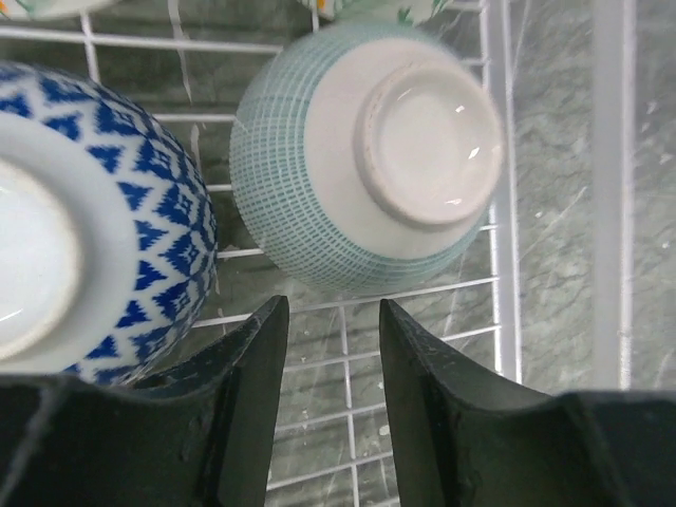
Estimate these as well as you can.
Q1. Does the camera see the spot at (207,340) from a shorter distance than the spot at (473,342)? (Y/N)
A1. Y

Q2. what is distance of the spot at (150,296) to the camera
A2. The spot at (150,296) sits about 11.9 centimetres away.

Q3. Distance from camera to the spot at (83,50) minus distance to the spot at (367,245): what is it?
A3. 3.5 centimetres.

Q4. What's the camera depth reading for the spot at (484,246)?
A4. The depth is 26.2 centimetres.

Q5. Estimate the real-world distance between the spot at (207,340) and the spot at (473,342).
A5. That's roughly 16.4 centimetres.

Q6. Estimate the distance from the camera to the spot at (142,295).
A6. I'd say 11.7 centimetres.

